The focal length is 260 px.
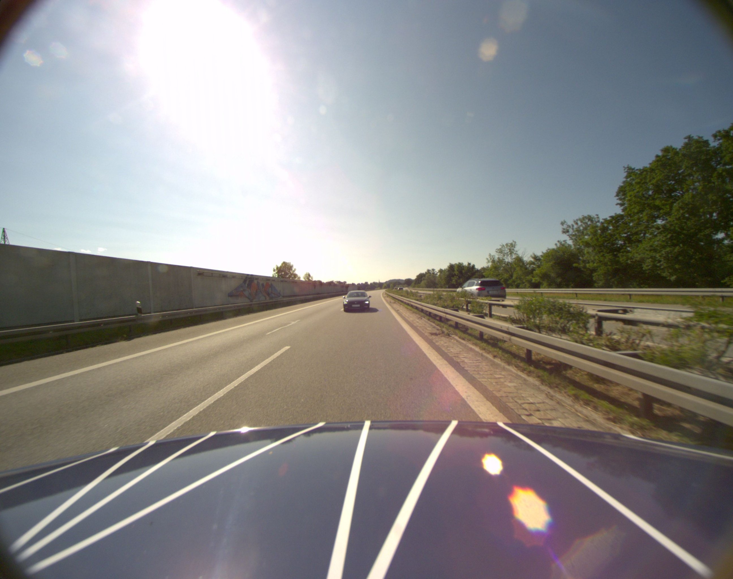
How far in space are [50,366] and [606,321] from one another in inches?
468

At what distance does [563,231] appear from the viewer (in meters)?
50.4

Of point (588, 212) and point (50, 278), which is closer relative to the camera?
point (50, 278)

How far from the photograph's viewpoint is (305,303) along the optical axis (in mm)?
30524

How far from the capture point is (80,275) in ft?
31.7

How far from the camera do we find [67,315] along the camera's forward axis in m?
9.18

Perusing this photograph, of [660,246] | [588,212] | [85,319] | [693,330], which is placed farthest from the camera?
[588,212]

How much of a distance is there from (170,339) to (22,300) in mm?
4108

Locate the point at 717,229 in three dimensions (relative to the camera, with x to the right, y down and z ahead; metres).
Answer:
(36.98, -6.66, 27.21)

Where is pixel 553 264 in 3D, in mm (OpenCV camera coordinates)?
(34473, -5172, 47717)

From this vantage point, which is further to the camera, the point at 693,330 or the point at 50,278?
the point at 50,278

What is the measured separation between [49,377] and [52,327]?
210 inches

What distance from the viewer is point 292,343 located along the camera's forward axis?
323 inches

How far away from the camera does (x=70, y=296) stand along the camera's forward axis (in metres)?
9.31

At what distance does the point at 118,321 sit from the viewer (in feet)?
36.0

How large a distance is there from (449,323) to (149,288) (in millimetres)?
14135

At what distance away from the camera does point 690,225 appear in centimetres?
2326

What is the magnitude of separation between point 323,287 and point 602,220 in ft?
172

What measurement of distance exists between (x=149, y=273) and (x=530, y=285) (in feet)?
59.3

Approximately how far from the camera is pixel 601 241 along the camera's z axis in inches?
1567

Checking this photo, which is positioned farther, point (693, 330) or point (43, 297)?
point (43, 297)

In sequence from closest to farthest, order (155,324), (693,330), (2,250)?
(693,330)
(2,250)
(155,324)

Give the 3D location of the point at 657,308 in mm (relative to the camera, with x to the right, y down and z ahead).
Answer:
(12649, 685, 11252)
